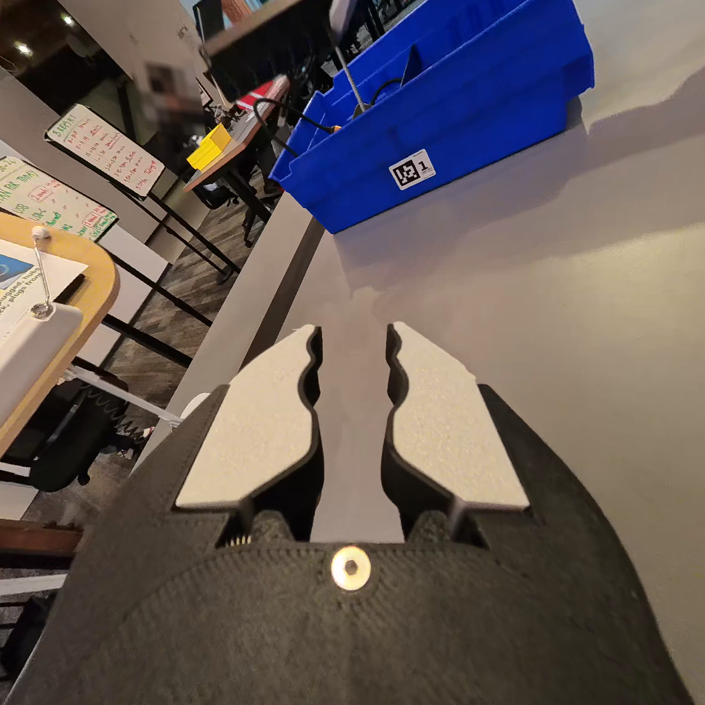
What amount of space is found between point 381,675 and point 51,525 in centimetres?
286.1

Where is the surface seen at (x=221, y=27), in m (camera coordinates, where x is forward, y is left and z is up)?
(1.911, 0.804, 1.992)

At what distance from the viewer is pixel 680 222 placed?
0.182 meters

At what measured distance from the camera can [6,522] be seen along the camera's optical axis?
1799 mm

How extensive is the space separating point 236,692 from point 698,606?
16.6 centimetres

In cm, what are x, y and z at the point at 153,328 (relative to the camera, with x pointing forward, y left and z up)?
(347.6, 222.0, 26.6)

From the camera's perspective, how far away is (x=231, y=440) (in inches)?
2.95

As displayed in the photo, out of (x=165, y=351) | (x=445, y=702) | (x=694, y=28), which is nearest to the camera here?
(x=445, y=702)

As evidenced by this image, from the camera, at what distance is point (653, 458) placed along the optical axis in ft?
0.454

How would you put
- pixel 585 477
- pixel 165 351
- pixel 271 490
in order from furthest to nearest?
pixel 165 351, pixel 585 477, pixel 271 490

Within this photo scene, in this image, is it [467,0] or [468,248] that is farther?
[467,0]

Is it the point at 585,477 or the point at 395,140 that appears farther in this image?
the point at 395,140

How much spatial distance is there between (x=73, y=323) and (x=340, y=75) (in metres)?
0.445

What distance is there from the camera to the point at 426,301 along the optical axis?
264mm

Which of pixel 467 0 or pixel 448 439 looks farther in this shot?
pixel 467 0

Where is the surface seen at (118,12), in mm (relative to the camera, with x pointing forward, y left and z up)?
(4983, 3740, 5424)

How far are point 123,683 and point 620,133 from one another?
372 millimetres

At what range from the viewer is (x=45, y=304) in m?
0.208

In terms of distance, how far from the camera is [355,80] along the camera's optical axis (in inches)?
16.65

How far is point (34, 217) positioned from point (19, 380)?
1215 mm

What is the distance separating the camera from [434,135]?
28.7cm

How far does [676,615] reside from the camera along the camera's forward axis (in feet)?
0.373

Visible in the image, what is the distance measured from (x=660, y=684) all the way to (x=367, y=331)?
0.835ft
